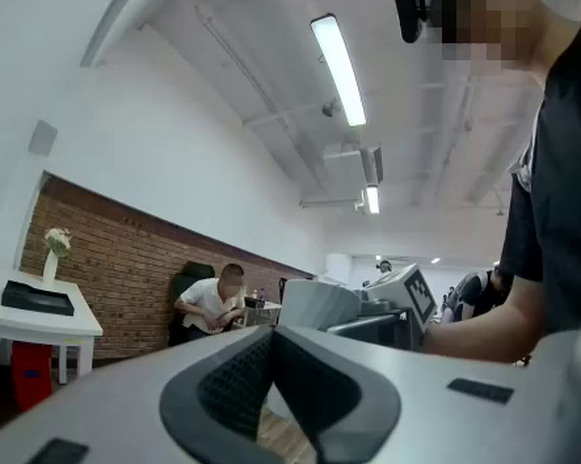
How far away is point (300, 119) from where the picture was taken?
2474 mm

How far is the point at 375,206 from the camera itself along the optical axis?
3624mm

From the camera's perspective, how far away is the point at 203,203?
6.207ft

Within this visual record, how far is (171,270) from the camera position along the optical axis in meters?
1.704

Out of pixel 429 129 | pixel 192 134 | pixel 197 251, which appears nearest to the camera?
pixel 192 134

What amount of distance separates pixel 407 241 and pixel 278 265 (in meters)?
2.973

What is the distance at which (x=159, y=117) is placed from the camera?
1.365 meters

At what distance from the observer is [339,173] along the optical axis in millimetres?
2692

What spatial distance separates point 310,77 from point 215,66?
3.350ft

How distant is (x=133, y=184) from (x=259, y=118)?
66.83 inches

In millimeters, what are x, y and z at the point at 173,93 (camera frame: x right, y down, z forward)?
(-1065, -1312, 1446)

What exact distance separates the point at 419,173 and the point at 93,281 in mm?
4628

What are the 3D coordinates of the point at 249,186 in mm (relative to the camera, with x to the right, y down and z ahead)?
(-533, -603, 2543)

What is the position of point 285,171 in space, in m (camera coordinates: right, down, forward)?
(-0.083, -1.070, 3.381)

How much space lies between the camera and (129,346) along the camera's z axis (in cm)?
128.8

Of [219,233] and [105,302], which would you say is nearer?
[105,302]

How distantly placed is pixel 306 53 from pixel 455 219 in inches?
175.84

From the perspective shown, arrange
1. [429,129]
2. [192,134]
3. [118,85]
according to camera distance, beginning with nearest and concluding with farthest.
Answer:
1. [118,85]
2. [192,134]
3. [429,129]

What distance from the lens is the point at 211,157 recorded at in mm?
1946

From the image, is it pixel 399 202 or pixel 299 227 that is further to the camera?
pixel 399 202

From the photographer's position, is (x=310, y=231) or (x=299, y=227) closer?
(x=299, y=227)

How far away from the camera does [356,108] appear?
172.8 cm

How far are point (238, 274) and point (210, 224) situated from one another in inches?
32.48
